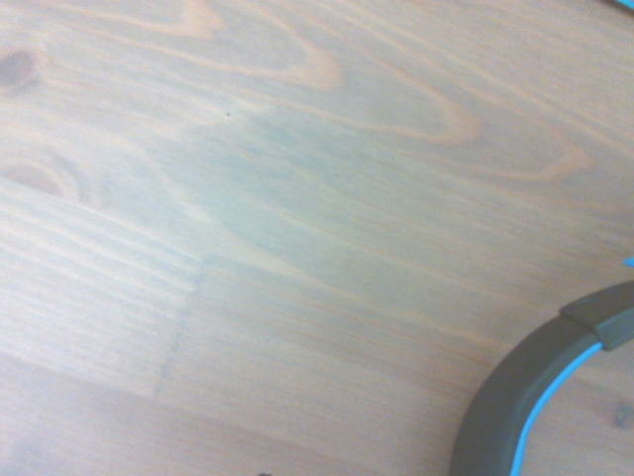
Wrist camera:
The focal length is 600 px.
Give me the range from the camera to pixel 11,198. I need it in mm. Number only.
171
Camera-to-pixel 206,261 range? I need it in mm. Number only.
177
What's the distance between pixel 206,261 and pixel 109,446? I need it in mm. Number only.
59
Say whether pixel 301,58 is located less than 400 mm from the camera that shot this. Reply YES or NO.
YES.
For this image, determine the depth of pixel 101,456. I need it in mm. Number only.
171
